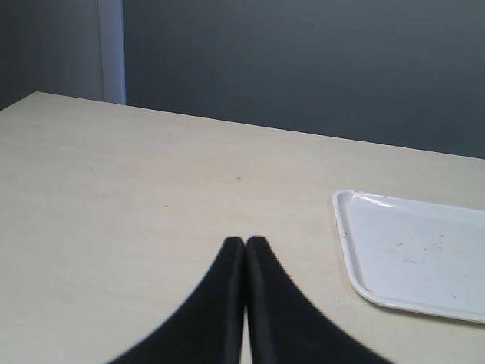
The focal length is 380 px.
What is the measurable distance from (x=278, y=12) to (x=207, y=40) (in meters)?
0.18

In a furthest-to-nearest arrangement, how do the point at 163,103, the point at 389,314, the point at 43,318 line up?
the point at 163,103 > the point at 389,314 > the point at 43,318

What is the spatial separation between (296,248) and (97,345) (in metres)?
0.22

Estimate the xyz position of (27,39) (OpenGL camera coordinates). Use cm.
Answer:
(-50.6, 33.6, -88.3)

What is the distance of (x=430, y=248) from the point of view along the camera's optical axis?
45.4cm

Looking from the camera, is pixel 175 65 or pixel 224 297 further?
pixel 175 65

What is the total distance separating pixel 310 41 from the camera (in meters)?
0.86

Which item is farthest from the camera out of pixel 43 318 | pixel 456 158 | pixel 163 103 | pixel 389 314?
pixel 163 103

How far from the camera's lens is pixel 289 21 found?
83.9 cm

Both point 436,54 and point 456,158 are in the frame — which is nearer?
point 456,158

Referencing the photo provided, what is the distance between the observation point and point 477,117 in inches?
36.04

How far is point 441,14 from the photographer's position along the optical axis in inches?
31.64

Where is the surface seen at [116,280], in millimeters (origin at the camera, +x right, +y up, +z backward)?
(-117, -91, -358)

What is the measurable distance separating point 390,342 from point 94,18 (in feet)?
2.84

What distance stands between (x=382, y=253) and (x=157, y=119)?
1.448 feet

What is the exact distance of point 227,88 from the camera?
946mm

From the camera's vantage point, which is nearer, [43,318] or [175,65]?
[43,318]

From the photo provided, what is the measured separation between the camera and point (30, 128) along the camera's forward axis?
593mm

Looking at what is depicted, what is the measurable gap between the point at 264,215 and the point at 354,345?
0.41m

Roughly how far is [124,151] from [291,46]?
49.9 centimetres

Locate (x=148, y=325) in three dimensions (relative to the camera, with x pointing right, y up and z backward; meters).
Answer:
(-0.078, -0.119, -0.320)

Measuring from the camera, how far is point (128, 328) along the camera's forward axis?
12.47 inches

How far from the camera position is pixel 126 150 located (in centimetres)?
56.7
